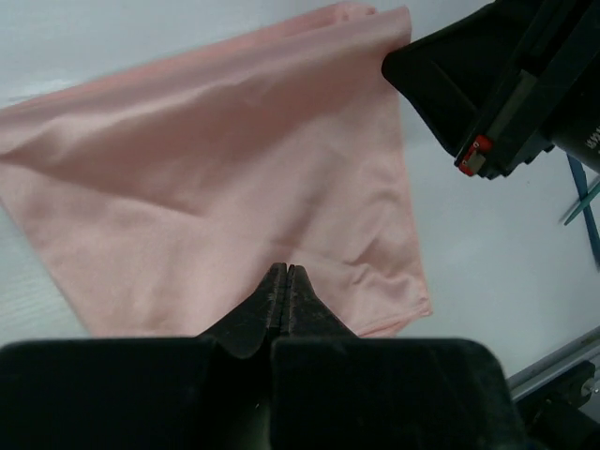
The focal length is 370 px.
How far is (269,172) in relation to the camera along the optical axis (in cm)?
24.2

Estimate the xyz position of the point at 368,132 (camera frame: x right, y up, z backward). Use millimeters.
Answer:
(47, 70, -262)

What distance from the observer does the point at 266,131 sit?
0.231 m

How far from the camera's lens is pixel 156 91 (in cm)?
20.2

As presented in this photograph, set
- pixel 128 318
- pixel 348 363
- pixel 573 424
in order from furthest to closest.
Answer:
pixel 573 424
pixel 128 318
pixel 348 363

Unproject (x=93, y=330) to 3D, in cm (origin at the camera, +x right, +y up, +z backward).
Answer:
(-13.0, -6.2, -22.5)

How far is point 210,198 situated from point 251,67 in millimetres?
81

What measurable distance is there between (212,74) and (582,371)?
23.08 inches

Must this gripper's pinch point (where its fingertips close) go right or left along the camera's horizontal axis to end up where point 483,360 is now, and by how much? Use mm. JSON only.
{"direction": "right", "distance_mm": 22}

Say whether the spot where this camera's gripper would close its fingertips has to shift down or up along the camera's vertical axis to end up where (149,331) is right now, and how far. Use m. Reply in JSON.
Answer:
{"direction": "down", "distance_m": 0.050}

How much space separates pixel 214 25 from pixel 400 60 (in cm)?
10.6

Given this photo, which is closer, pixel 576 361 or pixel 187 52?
pixel 187 52

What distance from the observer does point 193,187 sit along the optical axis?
0.225 m

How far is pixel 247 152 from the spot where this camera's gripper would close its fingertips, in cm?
10.9

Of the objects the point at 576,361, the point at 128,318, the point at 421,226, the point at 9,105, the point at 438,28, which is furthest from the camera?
the point at 576,361

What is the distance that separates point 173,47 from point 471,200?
0.262m

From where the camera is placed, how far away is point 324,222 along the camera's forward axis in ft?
0.885

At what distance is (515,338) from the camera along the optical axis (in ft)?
1.368

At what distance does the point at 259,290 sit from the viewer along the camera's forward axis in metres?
0.110

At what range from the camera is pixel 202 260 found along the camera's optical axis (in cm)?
24.1

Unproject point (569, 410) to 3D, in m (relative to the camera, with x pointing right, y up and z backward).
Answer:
(0.329, -0.222, -0.448)

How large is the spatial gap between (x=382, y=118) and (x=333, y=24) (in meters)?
0.076

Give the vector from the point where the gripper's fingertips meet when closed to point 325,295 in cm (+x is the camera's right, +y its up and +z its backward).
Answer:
(2.4, -3.5, -13.7)

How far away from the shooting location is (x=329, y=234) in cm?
27.4

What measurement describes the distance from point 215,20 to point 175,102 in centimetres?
5.1

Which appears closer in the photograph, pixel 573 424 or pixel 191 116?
pixel 191 116

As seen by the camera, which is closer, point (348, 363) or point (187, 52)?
point (348, 363)
